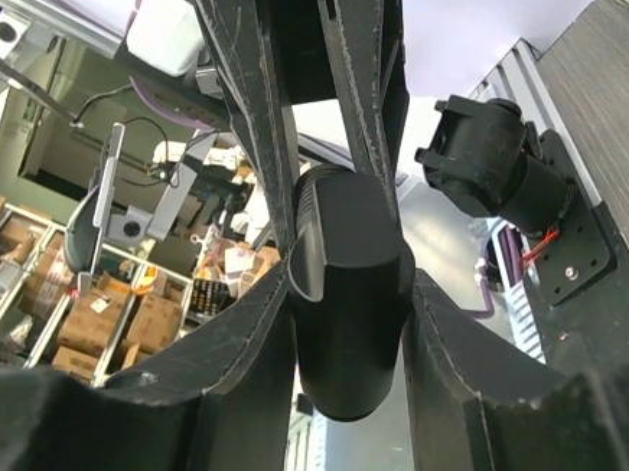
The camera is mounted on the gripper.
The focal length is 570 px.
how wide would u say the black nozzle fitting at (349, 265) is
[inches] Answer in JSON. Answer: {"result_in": 0.9}
